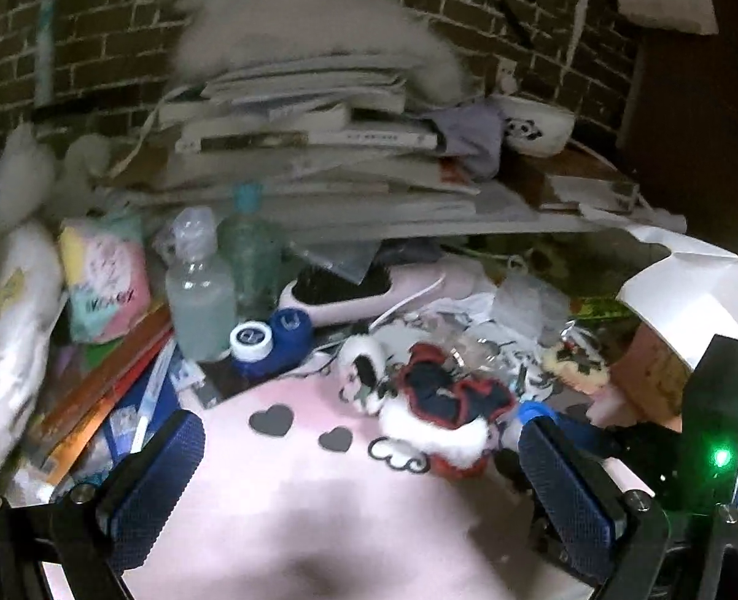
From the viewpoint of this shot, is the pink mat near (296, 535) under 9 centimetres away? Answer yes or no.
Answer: no
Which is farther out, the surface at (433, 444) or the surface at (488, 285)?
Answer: The surface at (488, 285) is further away.
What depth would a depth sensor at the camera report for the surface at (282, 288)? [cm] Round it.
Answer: The surface at (282, 288) sits about 30 centimetres away.
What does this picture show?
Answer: A robot gripper reaches over a cluttered desk with a pale pink surface, with bottles, a small plush toy, and a stack of books and papers in front of a brick-patterned wall.
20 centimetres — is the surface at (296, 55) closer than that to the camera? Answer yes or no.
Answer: no
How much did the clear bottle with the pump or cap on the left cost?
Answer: The photo can't show its price.
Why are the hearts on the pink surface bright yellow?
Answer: They aren't yellow; they're dark grey.
